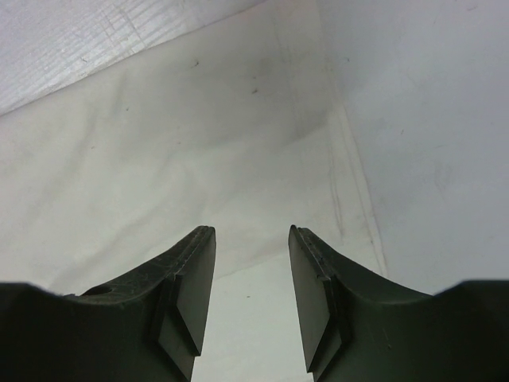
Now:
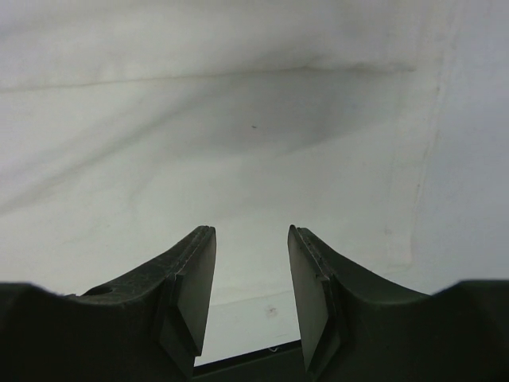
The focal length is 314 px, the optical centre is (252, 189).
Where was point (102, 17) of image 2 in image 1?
hidden
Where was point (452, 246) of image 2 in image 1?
hidden
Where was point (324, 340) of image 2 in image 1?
on the gripper
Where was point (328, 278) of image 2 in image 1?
on the gripper
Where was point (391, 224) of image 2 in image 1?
hidden
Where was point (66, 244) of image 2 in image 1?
out of view
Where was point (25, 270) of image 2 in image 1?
out of view
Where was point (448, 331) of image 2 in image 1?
on the gripper
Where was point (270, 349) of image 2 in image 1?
out of view
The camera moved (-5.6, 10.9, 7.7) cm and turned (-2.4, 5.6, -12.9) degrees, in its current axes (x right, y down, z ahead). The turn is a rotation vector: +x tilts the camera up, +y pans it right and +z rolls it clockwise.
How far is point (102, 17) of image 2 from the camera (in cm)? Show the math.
Same point in image 1: hidden, so can't triangulate
Depth ≈ 13.9 cm
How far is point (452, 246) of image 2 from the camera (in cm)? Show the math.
Same point in image 1: hidden, so can't triangulate
Depth ≈ 25.8 cm
